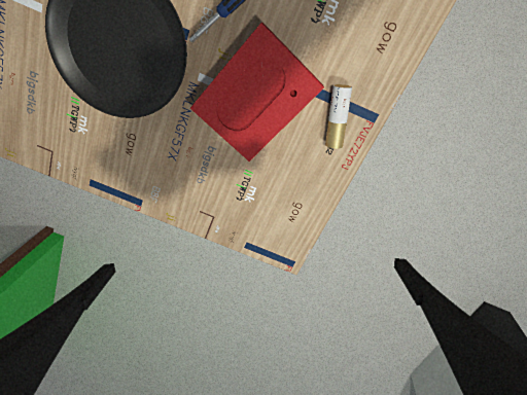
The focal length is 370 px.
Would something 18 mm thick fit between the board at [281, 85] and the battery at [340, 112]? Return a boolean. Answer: false
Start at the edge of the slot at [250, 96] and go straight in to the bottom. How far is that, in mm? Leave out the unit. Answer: 4
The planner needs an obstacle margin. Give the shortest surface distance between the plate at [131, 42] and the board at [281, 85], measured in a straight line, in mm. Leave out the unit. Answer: 22
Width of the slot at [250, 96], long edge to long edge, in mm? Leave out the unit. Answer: 46
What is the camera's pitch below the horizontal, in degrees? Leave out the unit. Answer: 62
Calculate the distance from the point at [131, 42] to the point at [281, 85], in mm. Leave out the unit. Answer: 180
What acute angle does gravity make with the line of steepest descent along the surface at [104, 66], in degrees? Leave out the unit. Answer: 90
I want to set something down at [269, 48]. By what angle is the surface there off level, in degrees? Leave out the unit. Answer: 0
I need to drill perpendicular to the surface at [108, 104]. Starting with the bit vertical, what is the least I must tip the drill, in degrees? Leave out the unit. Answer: 28
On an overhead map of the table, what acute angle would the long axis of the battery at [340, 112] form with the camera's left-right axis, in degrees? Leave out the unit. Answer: 87
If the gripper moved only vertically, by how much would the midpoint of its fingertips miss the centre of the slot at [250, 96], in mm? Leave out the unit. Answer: 46
